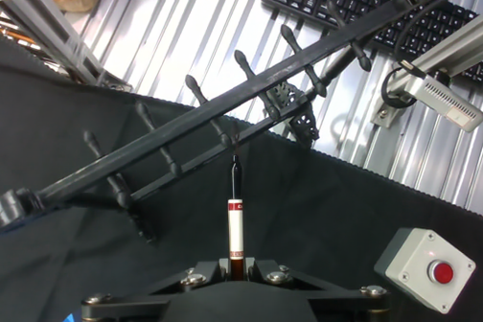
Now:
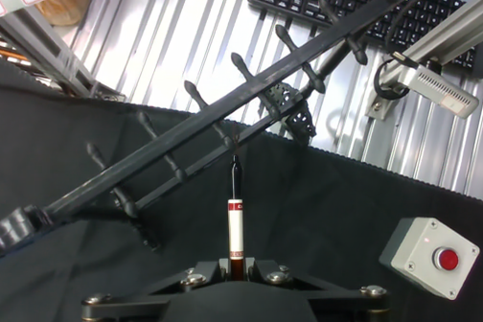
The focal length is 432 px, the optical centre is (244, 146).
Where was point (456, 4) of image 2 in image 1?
[471, 16]
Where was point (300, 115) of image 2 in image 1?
[304, 117]
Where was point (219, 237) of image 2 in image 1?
[217, 234]
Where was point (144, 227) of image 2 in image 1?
[141, 218]
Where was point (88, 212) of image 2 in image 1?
[82, 199]
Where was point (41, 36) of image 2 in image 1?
[50, 21]
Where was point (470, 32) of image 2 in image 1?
[481, 45]
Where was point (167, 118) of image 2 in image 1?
[171, 111]
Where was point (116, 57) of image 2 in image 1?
[125, 47]
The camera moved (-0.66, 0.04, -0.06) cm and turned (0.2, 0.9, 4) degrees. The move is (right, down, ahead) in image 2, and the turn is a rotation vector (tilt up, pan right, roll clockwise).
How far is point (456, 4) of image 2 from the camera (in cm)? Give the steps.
Match in image 1: (471, 16)
Lens distortion: small
With the camera's turn undone = (471, 16) rotated by (-0.2, -0.9, -4) degrees = (453, 4)
Disparity in x = 453 - 456 = -3 px, too small to triangulate
Estimated depth ≈ 66.7 cm
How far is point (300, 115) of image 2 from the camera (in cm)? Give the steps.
Match in image 1: (304, 117)
Lens distortion: small
With the camera's turn undone = (304, 117) rotated by (-0.2, -0.9, -4) degrees = (295, 115)
Disparity in x = 295 - 300 = -5 px, too small to triangulate
Estimated depth ≈ 55.0 cm
